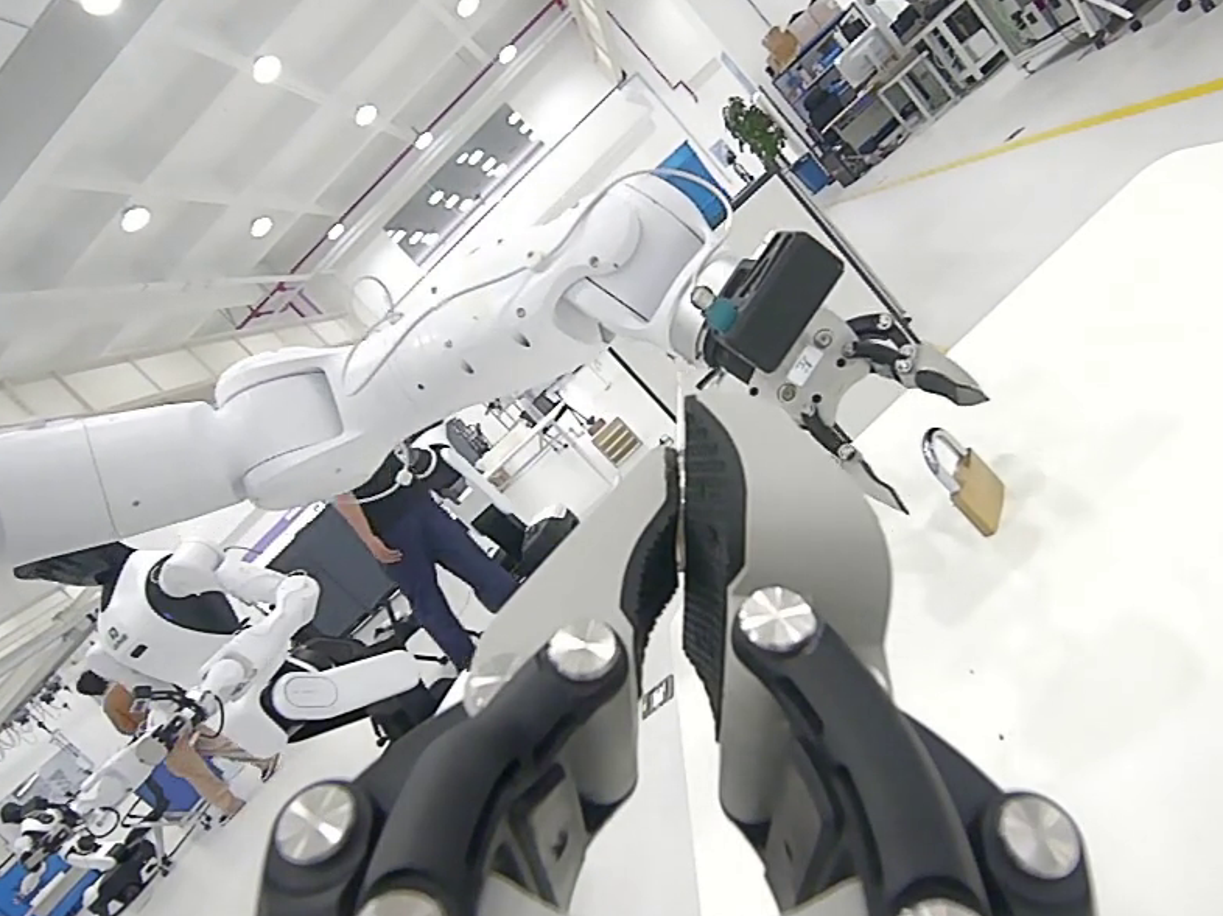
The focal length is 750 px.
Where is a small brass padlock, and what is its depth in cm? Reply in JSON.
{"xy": [979, 490], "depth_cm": 42.9}
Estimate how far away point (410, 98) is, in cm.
560.6
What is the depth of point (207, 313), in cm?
577.8
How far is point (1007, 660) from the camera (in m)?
0.34
